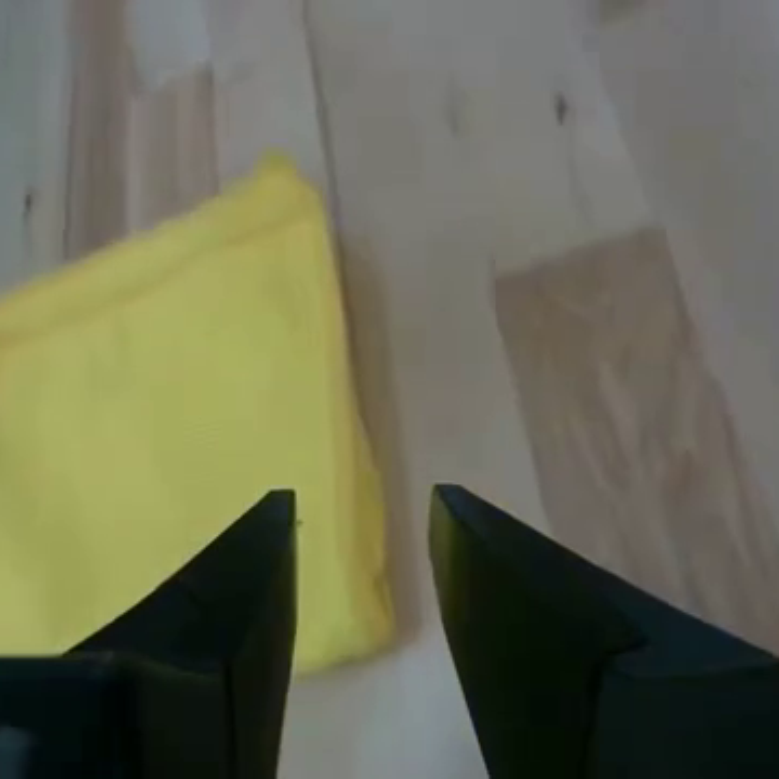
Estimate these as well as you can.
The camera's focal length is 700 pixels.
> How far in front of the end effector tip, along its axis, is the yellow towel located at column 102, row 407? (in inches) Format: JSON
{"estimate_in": 5.6}
